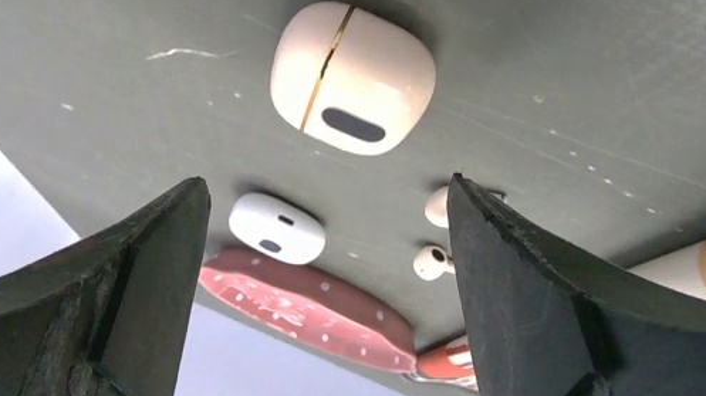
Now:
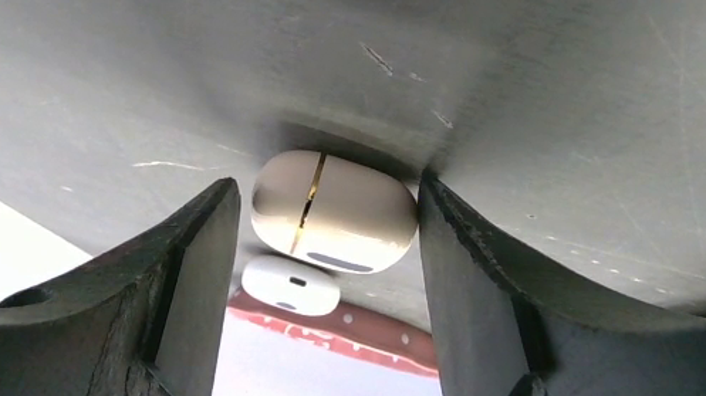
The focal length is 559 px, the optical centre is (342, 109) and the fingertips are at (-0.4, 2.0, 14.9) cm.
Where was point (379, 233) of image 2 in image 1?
[398, 85]
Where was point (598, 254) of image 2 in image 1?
[596, 156]
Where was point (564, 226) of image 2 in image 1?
[570, 114]
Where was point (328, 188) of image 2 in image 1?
[353, 32]
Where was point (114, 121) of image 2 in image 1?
out of view
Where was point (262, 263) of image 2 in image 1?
[251, 201]
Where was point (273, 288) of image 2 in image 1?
[260, 228]
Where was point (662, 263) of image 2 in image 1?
[656, 166]
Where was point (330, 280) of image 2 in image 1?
[318, 225]
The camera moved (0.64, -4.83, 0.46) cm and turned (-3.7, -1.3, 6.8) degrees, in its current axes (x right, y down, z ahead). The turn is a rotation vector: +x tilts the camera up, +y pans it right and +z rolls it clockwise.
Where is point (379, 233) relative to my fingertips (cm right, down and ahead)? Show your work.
In image 1: (398, 85)
Lens distortion: small
Corrected for the turn = (398, 85) rotated by (3.7, 1.3, -6.8) degrees = (406, 41)
Parallax in y = 41 − 233 = -192 px
Pixels from centre = 41 − 109 = -68 px
Depth = (focal length × move down − pixels from centre × move ahead) / parallax = (559 × (-4.83) − (-68) × 0.46) / (-192) = (-2699.97 − (-31.28)) / (-192) = -2668.69 / (-192) = 13.9 cm
Right of the camera = (x − centre x) × depth / focal length = (379 − 342) × 13.9 / 559 = 0.9 cm
Down from the camera = (y − centre y) × depth / focal length = (233 − 109) × 13.9 / 559 = 3.1 cm
Offset = (right, down, depth) − fingertips = (0.9, 3.1, 13.9) − (-0.4, 2.0, 14.9) = (1.3, 1.1, -1.0) cm
Between the fingers? yes
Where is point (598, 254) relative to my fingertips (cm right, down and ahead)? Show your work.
In image 1: (596, 156)
Lens distortion: small
Corrected for the turn = (596, 156) rotated by (3.7, 1.3, -6.8) degrees = (613, 89)
Parallax in y = 89 − 254 = -165 px
Pixels from centre = 89 − 109 = -20 px
Depth = (focal length × move down − pixels from centre × move ahead) / parallax = (559 × (-4.83) − (-20) × 0.46) / (-165) = (-2699.97 − (-9.2)) / (-165) = -2690.77 / (-165) = 16.3 cm
Right of the camera ≈ 7.6 cm
Down from the camera ≈ 4.3 cm
Offset = (right, down, depth) − fingertips = (7.6, 4.3, 16.3) − (-0.4, 2.0, 14.9) = (8.0, 2.3, 1.4) cm
Between the fingers? no
